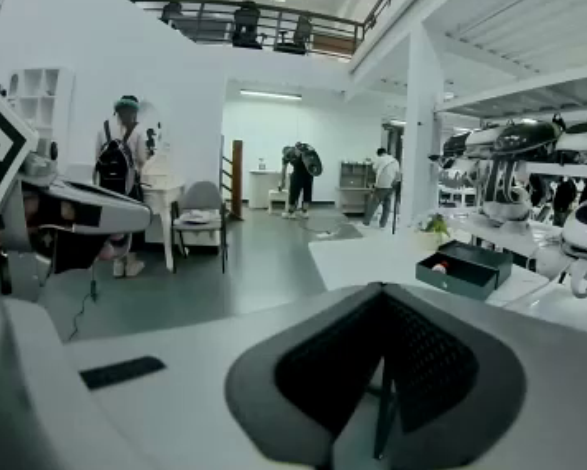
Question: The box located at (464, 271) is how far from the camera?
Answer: 0.73 m.

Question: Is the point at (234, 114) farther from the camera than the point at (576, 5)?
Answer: Yes.

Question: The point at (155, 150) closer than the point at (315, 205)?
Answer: Yes.

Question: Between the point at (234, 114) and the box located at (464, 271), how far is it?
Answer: 5.28 m.

